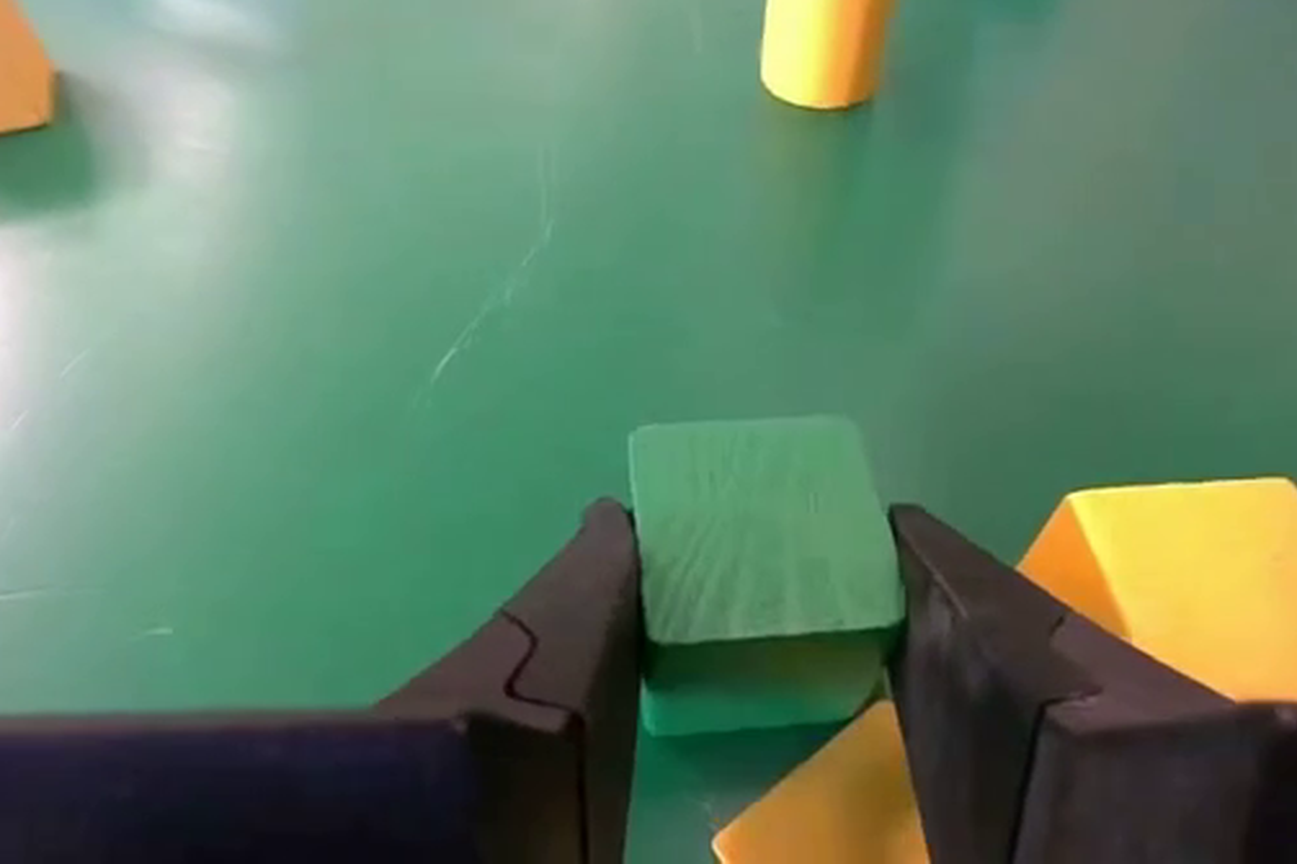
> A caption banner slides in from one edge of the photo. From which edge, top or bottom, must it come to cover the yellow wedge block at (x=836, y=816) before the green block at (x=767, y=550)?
Bottom.
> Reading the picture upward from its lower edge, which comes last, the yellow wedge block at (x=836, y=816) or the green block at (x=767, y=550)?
The green block.
